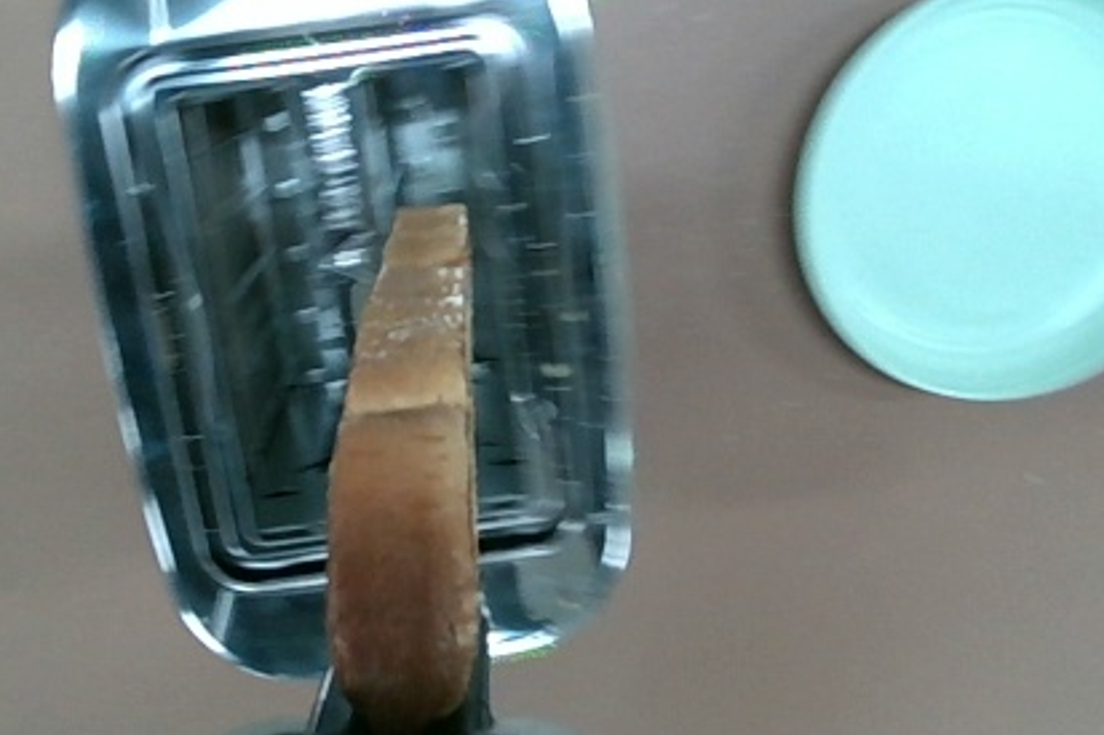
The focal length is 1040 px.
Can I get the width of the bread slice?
1.8 cm
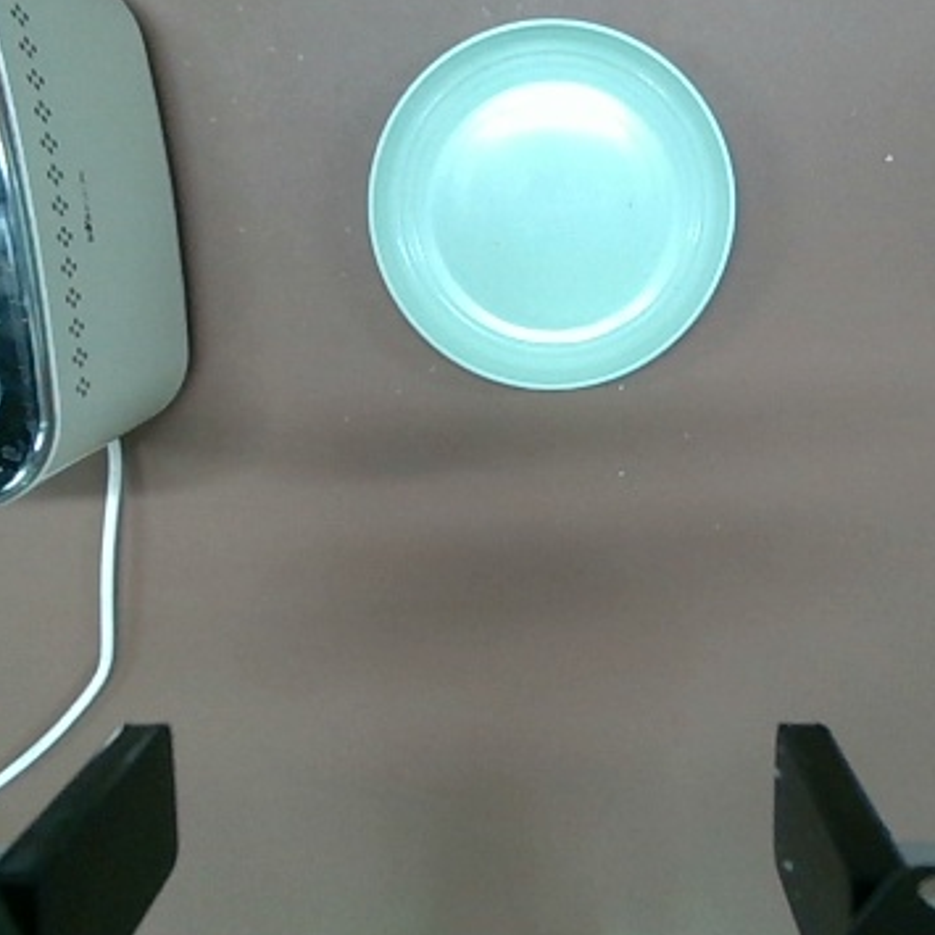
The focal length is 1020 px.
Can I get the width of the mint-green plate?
19.9 cm
